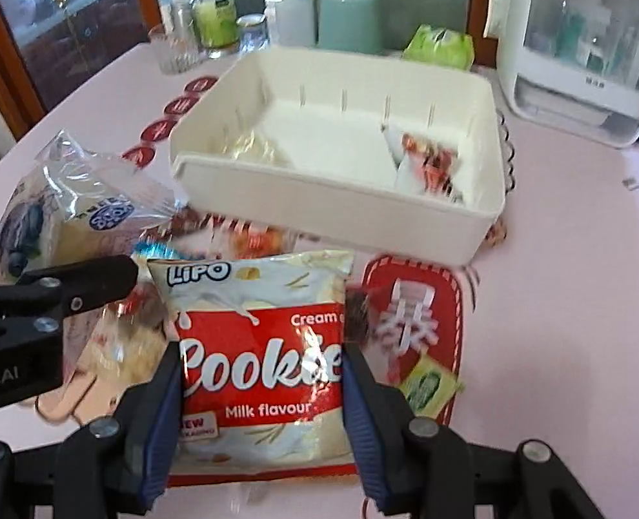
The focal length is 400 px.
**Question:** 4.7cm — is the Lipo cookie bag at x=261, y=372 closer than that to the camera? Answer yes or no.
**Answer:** no

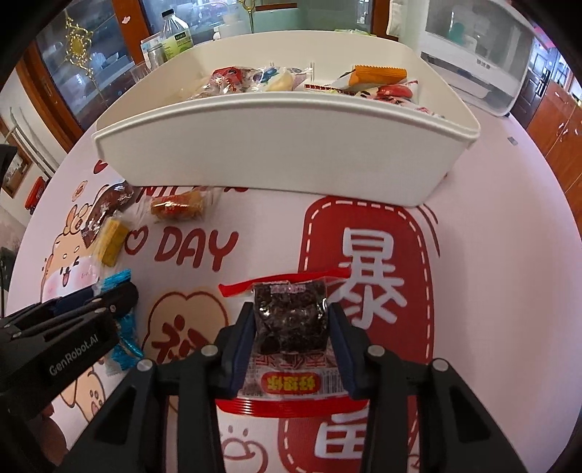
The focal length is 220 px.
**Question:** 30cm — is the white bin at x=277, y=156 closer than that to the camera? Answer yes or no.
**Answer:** yes

